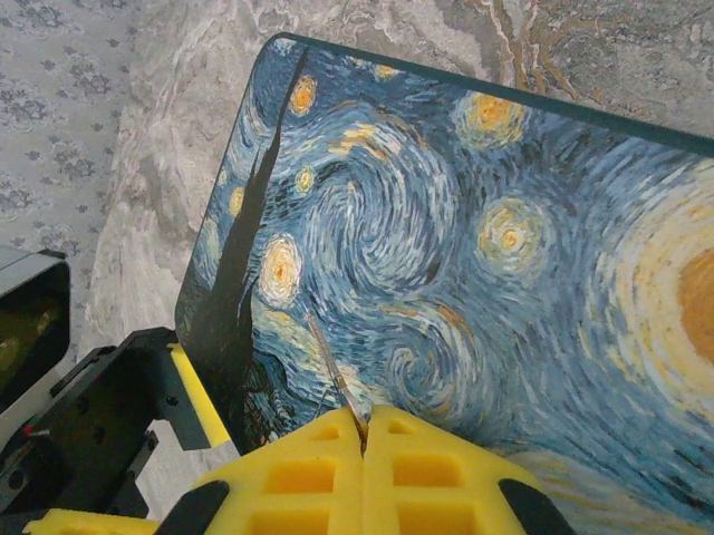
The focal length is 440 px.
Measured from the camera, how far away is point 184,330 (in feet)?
0.593

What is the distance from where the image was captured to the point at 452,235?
0.091 metres

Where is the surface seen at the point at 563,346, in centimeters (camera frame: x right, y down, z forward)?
(3.4, 1.3, 7.3)

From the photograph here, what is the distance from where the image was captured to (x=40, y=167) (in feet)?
1.852

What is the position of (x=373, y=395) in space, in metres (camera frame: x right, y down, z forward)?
(0.003, 0.030, 0.102)

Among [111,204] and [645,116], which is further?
[111,204]

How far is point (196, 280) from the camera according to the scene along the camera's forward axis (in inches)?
6.96

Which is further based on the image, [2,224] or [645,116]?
[2,224]

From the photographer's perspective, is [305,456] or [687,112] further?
[687,112]

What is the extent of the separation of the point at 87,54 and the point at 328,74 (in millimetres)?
608

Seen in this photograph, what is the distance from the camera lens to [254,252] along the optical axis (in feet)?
0.482

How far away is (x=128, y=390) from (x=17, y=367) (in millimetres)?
55

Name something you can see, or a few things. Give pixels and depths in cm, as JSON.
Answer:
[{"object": "key", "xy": [341, 383], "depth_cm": 11.0}]

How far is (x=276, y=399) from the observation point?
13.0 centimetres

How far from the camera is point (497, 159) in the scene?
8.5 cm

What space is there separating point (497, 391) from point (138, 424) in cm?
15.7

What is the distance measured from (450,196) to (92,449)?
148 mm

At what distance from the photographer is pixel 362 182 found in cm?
11.2
